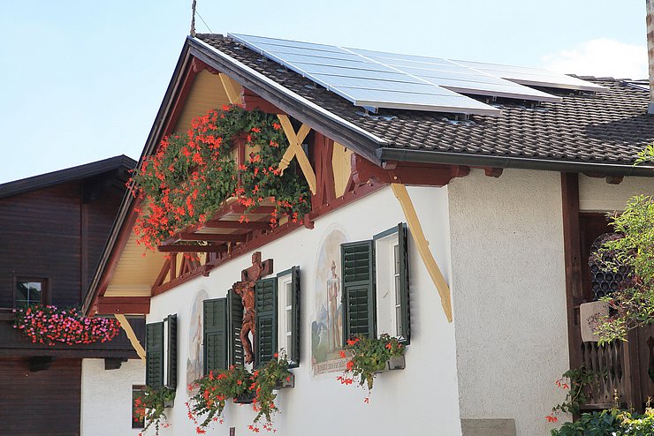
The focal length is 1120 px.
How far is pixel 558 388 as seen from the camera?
9641mm

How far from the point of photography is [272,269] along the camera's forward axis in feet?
45.3

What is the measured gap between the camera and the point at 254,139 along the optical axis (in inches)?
486

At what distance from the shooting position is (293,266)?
42.3 ft

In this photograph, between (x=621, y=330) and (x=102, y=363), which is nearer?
(x=621, y=330)

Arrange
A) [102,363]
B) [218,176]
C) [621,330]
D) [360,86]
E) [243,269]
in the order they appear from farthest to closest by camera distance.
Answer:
[102,363]
[243,269]
[218,176]
[360,86]
[621,330]

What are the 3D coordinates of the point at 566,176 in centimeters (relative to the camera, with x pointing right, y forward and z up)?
(212, 993, 37)

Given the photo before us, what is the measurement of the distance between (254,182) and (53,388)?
1522 cm

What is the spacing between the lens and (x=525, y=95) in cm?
1136

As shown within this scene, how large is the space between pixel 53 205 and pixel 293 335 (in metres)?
15.2

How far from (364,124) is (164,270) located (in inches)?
411

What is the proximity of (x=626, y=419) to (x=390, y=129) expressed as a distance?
9.76ft

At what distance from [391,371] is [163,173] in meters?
4.61

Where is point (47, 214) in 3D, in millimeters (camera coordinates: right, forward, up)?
(-6622, 26453, 73)

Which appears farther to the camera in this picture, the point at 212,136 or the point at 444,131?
the point at 212,136

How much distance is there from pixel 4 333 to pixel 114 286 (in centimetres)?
578

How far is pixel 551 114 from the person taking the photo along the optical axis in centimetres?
1110

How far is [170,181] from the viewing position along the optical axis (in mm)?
13727

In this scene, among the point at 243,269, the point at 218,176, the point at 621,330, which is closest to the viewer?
the point at 621,330

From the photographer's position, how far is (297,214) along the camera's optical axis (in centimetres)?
1270

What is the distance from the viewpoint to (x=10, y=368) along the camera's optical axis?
25.2 meters

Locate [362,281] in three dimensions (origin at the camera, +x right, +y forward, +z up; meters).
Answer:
(0.35, 10.89, -0.62)

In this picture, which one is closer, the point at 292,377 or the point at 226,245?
the point at 292,377
